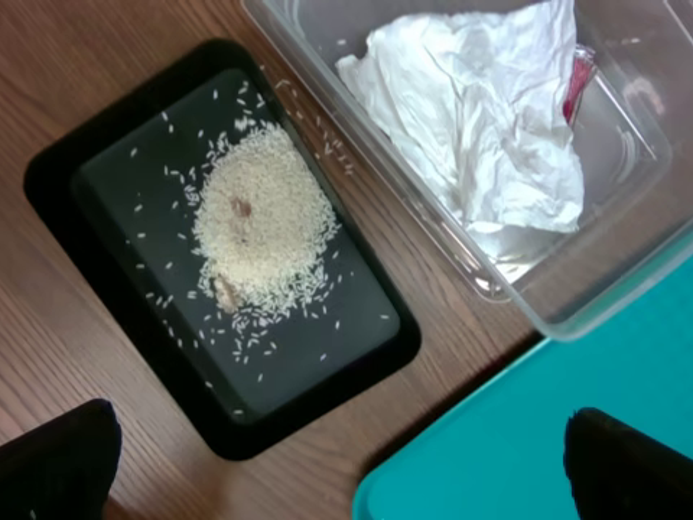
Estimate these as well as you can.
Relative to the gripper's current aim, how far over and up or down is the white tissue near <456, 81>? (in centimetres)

7.7 right, 4.2 up

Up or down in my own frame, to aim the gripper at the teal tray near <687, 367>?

down

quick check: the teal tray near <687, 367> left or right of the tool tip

right

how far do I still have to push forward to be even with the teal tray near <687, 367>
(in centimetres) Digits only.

25.1

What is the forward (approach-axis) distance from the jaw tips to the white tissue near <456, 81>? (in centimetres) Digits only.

27.3

